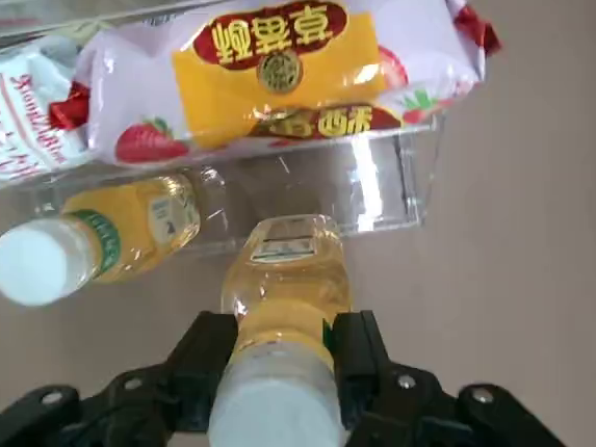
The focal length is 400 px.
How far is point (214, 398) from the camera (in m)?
0.105
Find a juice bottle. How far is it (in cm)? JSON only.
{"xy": [113, 233], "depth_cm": 22.9}
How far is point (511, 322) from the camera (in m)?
0.356
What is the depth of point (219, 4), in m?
0.167
